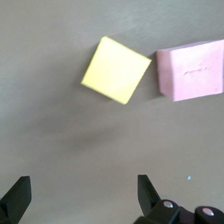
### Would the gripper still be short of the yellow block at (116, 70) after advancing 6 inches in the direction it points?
no

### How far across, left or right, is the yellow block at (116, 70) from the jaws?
1.4 inches to the right

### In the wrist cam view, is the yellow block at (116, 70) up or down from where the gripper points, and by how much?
4.1 inches up

